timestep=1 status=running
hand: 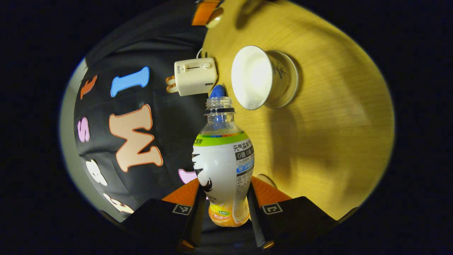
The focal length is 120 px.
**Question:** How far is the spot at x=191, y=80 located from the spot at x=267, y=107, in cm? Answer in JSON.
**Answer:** {"estimate_cm": 36.9}

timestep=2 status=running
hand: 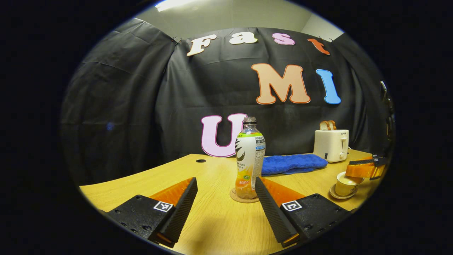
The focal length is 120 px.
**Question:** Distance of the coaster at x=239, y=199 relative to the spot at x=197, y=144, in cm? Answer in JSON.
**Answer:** {"estimate_cm": 61.3}

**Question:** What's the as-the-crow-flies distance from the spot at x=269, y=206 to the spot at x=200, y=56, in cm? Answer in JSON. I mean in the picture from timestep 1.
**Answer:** {"estimate_cm": 90.8}

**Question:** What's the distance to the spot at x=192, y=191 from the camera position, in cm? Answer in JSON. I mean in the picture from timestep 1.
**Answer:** {"estimate_cm": 9.2}

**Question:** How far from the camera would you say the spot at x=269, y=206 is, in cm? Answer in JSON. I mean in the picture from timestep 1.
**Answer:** {"estimate_cm": 6.2}

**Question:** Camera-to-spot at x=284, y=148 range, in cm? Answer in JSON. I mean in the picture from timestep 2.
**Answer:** {"estimate_cm": 67.6}

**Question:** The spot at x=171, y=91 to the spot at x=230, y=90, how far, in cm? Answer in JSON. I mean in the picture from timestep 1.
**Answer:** {"estimate_cm": 37.2}

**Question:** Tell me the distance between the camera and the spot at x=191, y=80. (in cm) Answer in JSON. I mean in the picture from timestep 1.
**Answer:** {"estimate_cm": 42.3}

